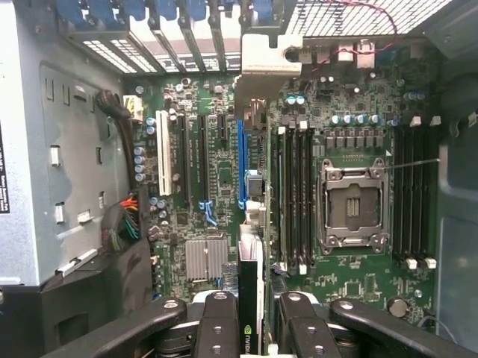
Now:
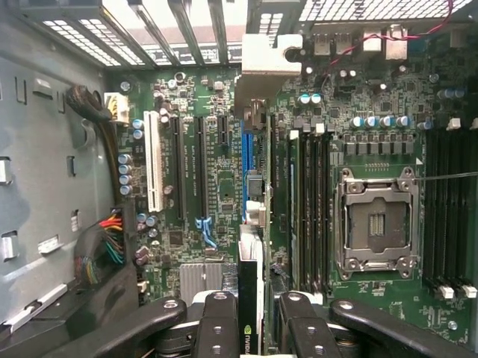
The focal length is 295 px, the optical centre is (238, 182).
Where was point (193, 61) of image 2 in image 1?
[197, 68]
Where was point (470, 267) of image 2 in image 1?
[432, 243]
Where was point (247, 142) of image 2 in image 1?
[243, 137]
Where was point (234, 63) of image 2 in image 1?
[231, 70]
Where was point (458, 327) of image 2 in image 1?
[422, 294]
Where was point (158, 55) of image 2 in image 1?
[168, 63]
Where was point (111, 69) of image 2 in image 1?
[128, 75]
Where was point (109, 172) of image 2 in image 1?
[126, 162]
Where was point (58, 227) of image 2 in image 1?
[90, 203]
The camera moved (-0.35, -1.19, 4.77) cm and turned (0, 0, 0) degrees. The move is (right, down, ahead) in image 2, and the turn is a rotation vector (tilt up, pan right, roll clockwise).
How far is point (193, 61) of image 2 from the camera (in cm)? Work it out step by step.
In image 1: (197, 68)
Lens distortion: small
With the camera's turn undone = (197, 68) rotated by (0, 0, 0) degrees = (197, 68)
Disparity in y = 68 - 61 = 7 px, too small to triangulate
Depth: about 24.3 cm
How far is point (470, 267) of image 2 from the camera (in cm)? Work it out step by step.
In image 1: (432, 243)
Lens distortion: small
With the camera's turn undone = (432, 243) rotated by (0, 0, 0) degrees = (432, 243)
Disparity in x = 432 - 470 = -38 px
Pixels from centre = 432 - 238 = 194 px
Depth = (focal length * move right - pixels from centre * move ahead) / disparity = (295 * (-0.35) - 194 * 4.77) / (-38) = (-103.25 - 925.38) / (-38) = -1028.63 / (-38) = 27.1 cm
